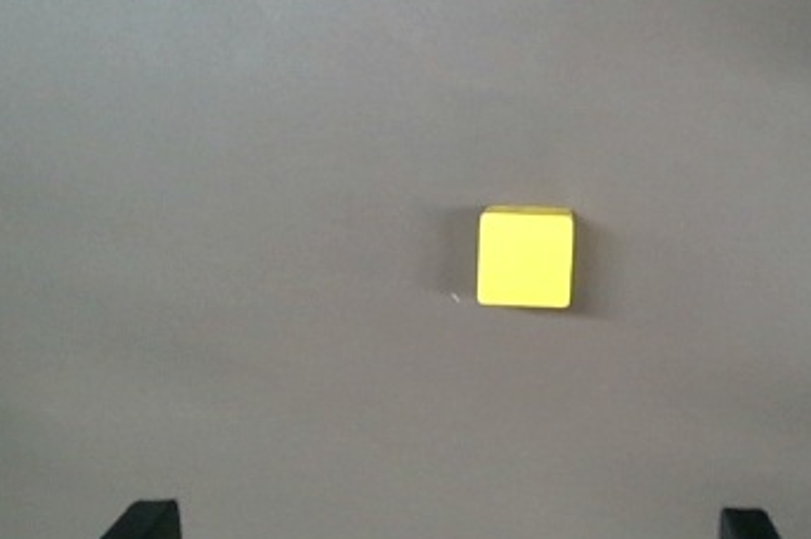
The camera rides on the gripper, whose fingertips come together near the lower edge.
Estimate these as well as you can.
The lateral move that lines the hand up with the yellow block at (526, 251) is 18 mm right.
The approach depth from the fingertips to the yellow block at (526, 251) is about 326 mm.
